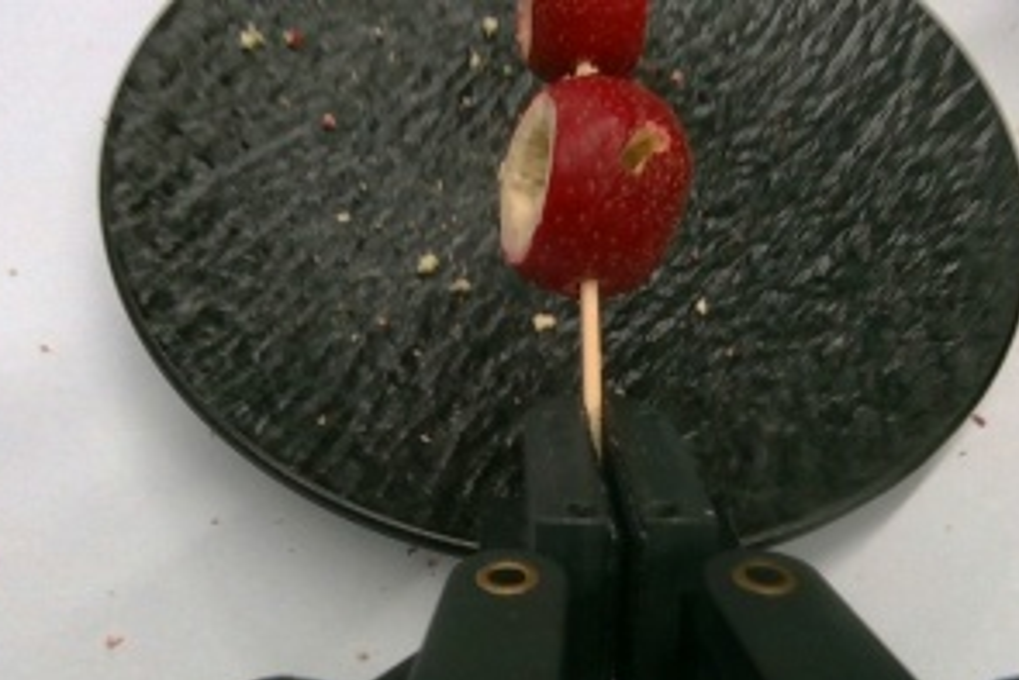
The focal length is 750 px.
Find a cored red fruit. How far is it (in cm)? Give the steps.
Pixel: (599, 160)
Edge pixels: (595, 77), (595, 277)
Size in pixels = 277 - 77 = 200 px
Real size ≈ 2.5 cm
Distance = focal length · real size / size in pixels = 750 · 2.5 / 200 = 9.4 cm
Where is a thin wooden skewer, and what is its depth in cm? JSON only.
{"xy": [588, 284], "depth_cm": 10.5}
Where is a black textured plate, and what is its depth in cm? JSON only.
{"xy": [813, 336], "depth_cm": 16.1}
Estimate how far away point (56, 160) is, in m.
0.19
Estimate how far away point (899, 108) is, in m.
0.19
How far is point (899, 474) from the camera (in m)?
0.14
